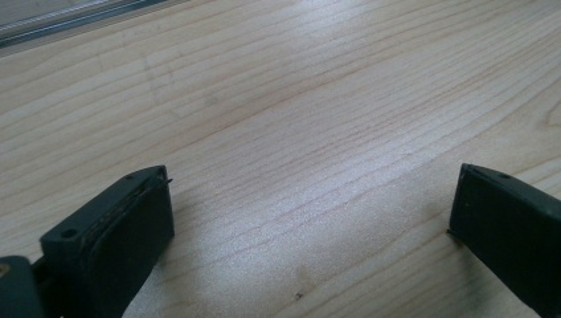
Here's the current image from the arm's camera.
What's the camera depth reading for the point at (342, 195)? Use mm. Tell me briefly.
Maybe 102 millimeters.
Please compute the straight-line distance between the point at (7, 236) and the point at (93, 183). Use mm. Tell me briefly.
About 31 millimeters apart.
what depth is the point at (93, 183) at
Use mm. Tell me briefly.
Somewhere near 105 millimeters.
